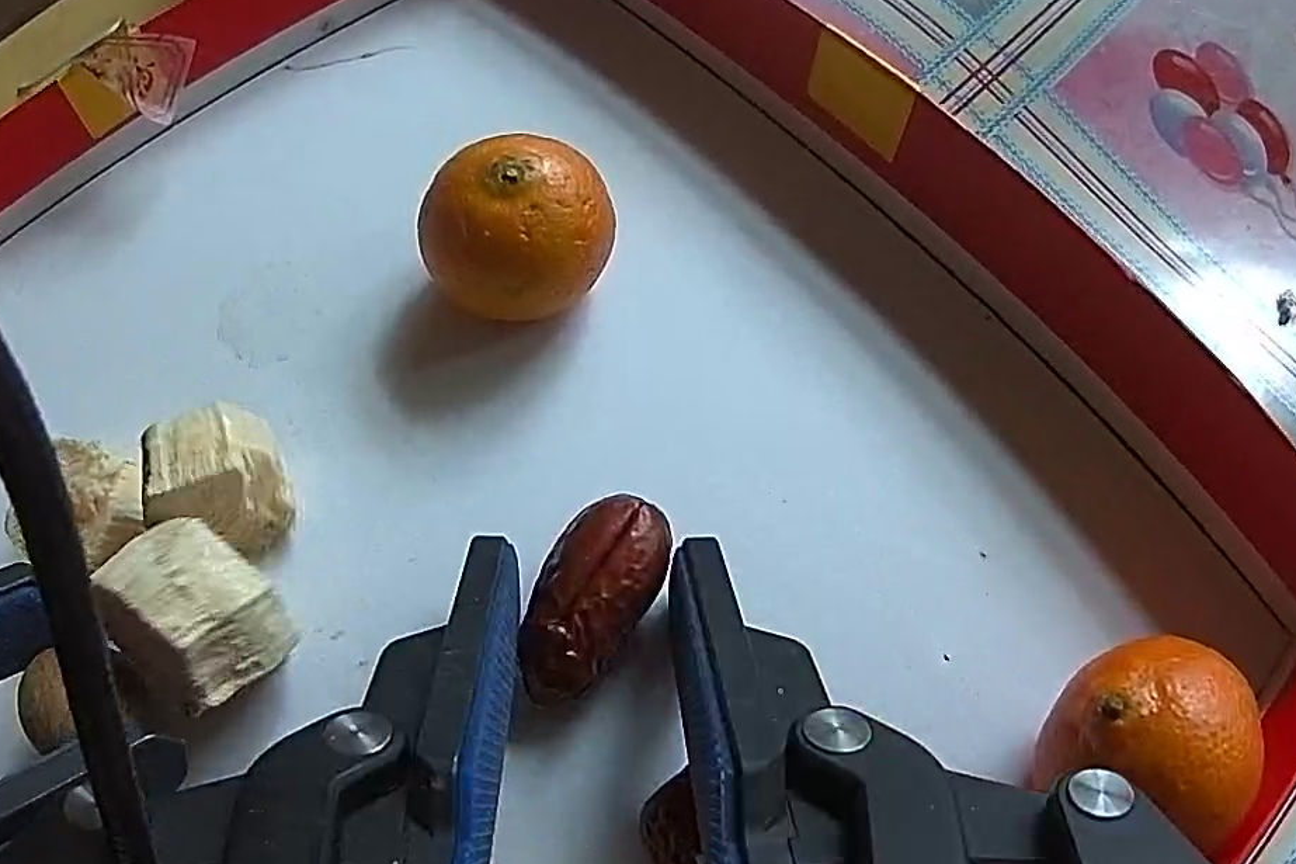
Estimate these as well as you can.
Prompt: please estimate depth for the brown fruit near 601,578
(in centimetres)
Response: Maybe 11.5 centimetres.

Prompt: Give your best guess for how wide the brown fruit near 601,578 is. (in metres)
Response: Maybe 0.015 metres.

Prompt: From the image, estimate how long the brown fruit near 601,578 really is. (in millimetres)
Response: Looks like 32 millimetres.

